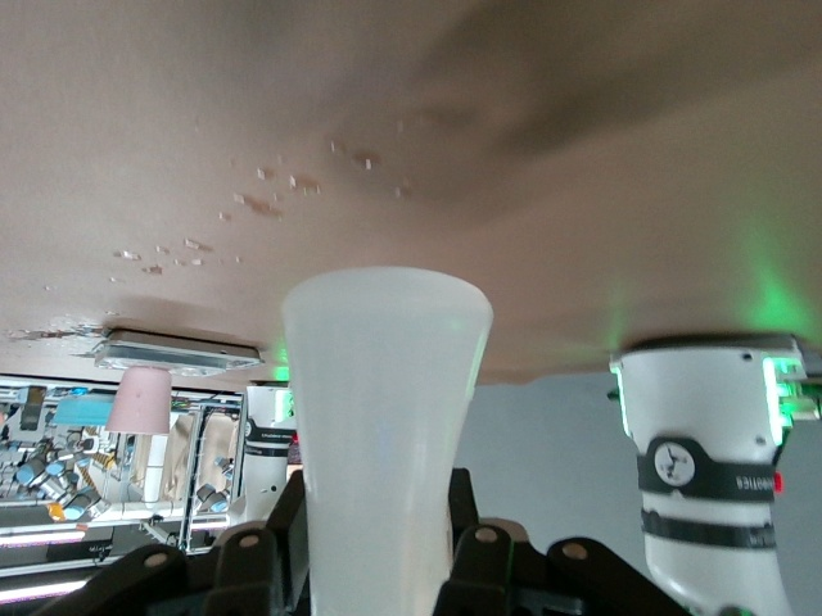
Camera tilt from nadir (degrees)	76°
